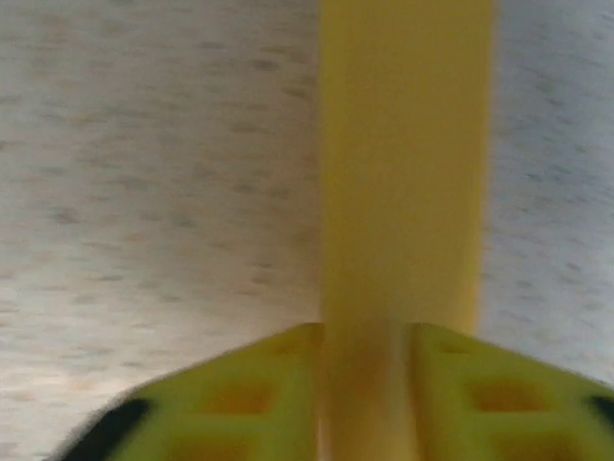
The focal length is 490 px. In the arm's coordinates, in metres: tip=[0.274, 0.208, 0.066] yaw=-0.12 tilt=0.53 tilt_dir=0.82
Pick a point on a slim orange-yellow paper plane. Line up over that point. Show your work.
Slim orange-yellow paper plane: at (401, 89)
Going straight down, the gripper lands at: (306, 279)
Offset right in the image ≈ 0.027 m
Offset up in the image ≈ 0.056 m
Image right, in the arm's axes = (cos(yaw), sin(yaw)) = (cos(-0.12), sin(-0.12)) = (0.993, -0.120)
Image up, in the arm's axes = (-sin(yaw), cos(yaw)) = (0.120, 0.993)
Move = offset right * image right + offset up * image up = 0.027 * (0.993, -0.120) + 0.056 * (0.120, 0.993) = (0.034, 0.052) m
Target = tip + move = (0.274, 0.208) + (0.034, 0.052) = (0.308, 0.260) m
Distance to move = sqrt(0.034^2 + 0.052^2) = 0.062 m
Lined up before the move (within 0.02 m)? 0.062 >= 0.02, so no
